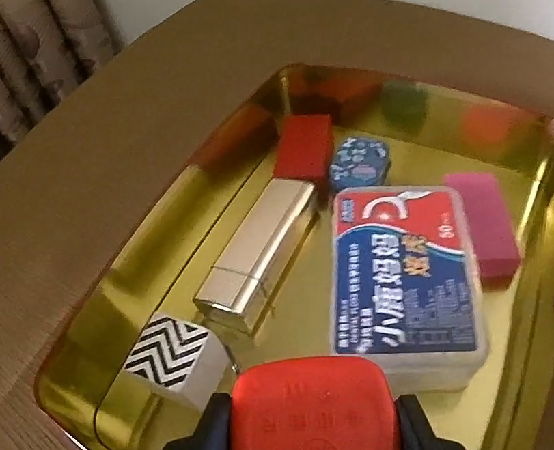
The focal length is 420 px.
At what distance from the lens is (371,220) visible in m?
0.184

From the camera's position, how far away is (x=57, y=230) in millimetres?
281

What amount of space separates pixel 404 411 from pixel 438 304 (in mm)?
66

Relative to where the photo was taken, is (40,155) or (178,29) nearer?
(40,155)

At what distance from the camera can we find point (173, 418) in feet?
0.593

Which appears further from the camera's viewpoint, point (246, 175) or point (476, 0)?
point (476, 0)

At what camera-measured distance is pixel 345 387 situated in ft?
0.341

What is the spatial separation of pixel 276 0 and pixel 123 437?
48.5cm

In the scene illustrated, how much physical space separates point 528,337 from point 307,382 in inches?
4.88

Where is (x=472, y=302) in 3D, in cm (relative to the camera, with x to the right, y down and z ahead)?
(7.7, 2.9, 15.0)

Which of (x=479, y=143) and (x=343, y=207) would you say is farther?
(x=479, y=143)

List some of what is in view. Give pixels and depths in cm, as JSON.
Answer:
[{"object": "red box", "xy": [302, 147], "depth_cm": 25.6}, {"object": "gold bar", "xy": [259, 256], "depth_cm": 20.1}, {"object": "blue-and-red plastic case", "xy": [404, 283], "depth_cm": 16.1}, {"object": "zigzag cube", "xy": [175, 358], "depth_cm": 16.5}, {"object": "pink block", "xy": [483, 222], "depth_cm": 19.5}]

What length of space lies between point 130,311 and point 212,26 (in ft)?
1.217

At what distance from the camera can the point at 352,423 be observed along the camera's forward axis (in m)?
0.098

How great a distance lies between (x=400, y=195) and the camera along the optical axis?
7.53 inches

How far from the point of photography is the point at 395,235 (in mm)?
176

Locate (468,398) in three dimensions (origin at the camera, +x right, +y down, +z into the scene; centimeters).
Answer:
(8.4, 7.5, 15.9)

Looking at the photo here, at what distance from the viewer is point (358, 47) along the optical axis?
0.359 meters
